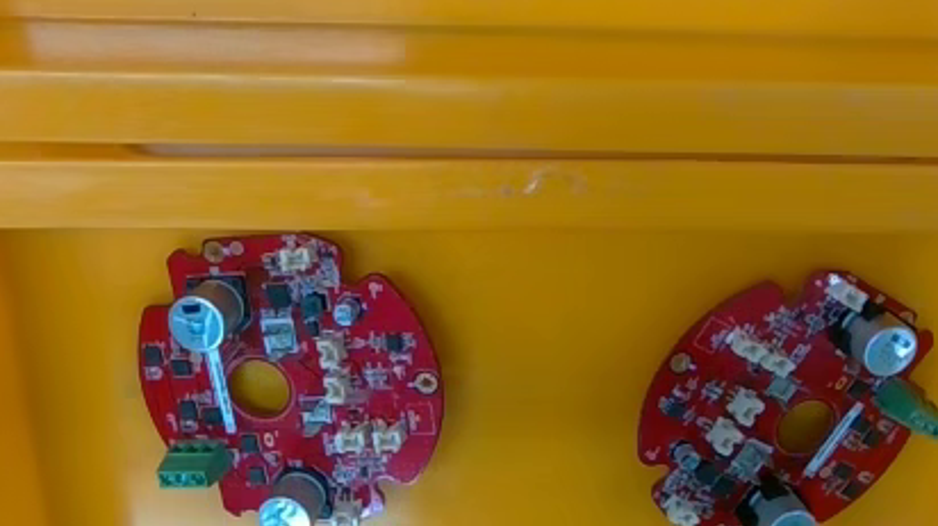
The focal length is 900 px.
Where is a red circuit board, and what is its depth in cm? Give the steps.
Location: (702, 381)
Edges: (670, 518), (889, 299)
Size in the image = √((889 - 670)² + (518 - 299)²) = 310 px
Actual size ≈ 9.1 cm
Depth = focal length · actual size / size in the image = 900 · 9.1 / 310 = 26.4 cm
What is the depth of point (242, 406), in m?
0.265
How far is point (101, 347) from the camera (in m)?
0.264
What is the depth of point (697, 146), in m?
0.185
